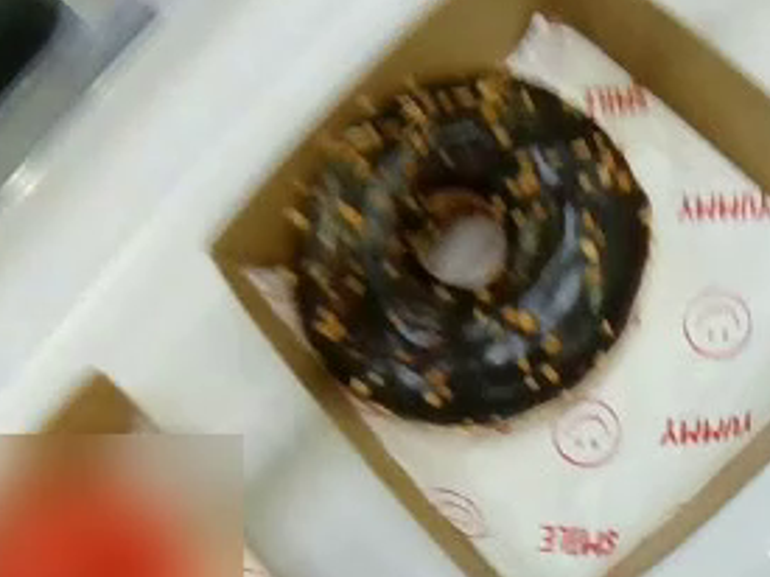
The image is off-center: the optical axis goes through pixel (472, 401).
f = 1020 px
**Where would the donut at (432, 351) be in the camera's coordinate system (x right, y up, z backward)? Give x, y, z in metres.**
(-0.009, 0.012, -0.248)

